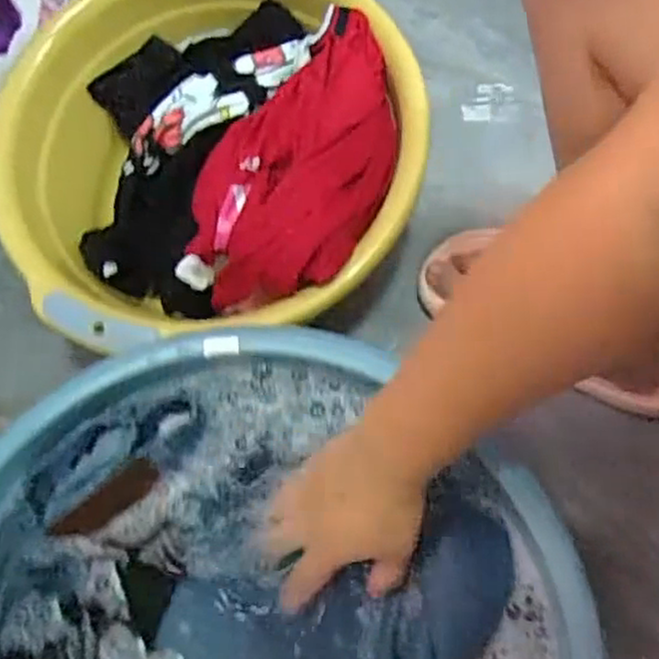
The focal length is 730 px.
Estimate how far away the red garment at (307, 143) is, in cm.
57.0
